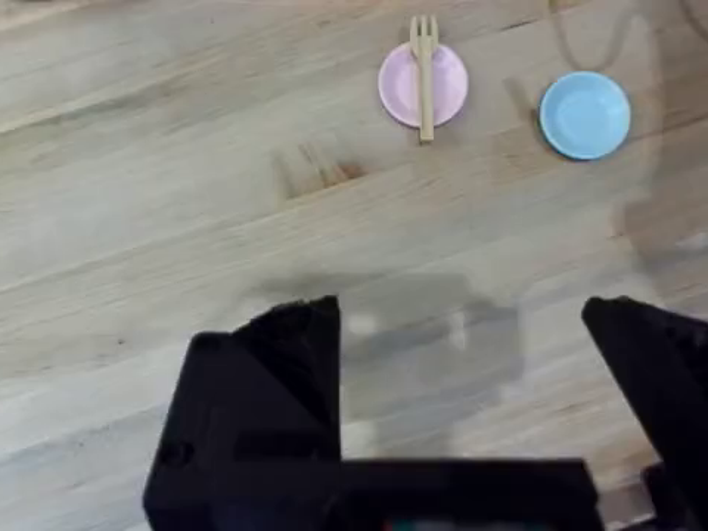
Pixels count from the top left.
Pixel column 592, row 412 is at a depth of 0.472 m.
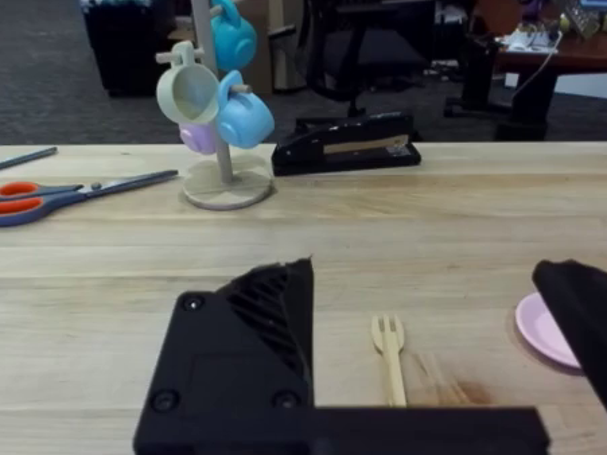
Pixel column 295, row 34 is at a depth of 2.952 m.
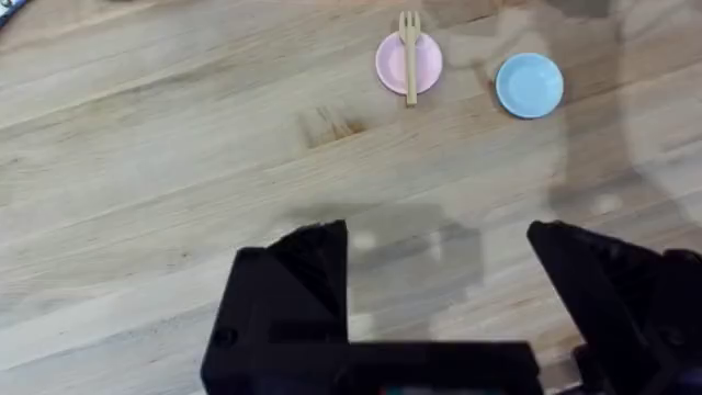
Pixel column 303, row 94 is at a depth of 0.484 m.
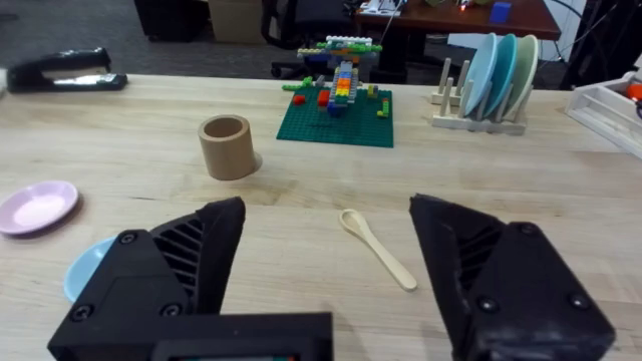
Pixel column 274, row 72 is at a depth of 2.649 m.
